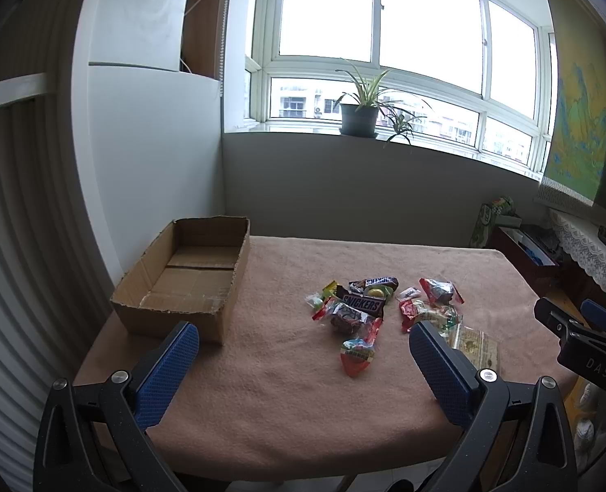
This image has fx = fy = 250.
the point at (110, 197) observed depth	31.8 cm
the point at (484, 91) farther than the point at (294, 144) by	38.5 cm
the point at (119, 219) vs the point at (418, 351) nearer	the point at (418, 351)
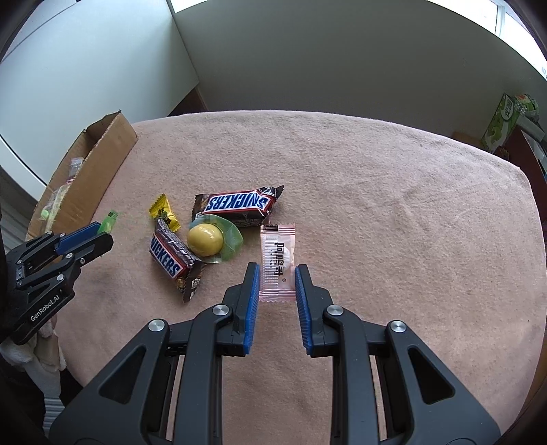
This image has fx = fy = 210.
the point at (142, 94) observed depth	44.3 cm
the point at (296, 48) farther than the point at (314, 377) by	36.6 cm
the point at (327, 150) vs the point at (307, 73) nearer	the point at (327, 150)
